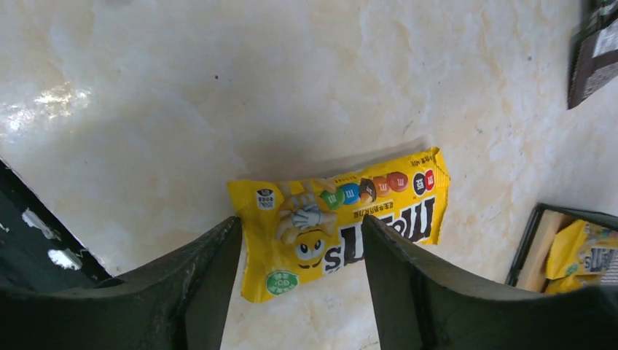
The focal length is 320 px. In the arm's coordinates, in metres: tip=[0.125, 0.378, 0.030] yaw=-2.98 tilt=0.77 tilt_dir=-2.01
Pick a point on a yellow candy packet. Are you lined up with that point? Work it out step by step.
Yellow candy packet: at (301, 215)
Going straight down, the gripper lands at: (300, 220)
Gap right in the picture ≈ -0.003 m
Gap up in the picture ≈ 0.006 m
Picture right, in the arm's axes = (cos(yaw), sin(yaw)) = (cos(-2.98), sin(-2.98)) = (-0.987, -0.161)
Picture up, in the arm's axes = (-sin(yaw), cos(yaw)) = (0.161, -0.987)
Move = gap right × picture right + gap up × picture up = -0.003 × (-0.987, -0.161) + 0.006 × (0.161, -0.987) = (0.004, -0.005) m
Goal = tip + move = (0.125, 0.378) + (0.004, -0.005) = (0.129, 0.373) m
Length of the move = √(0.004² + (-0.005)²) = 0.006 m
Lined up (within 0.02 m)? 0.006 < 0.02, so yes
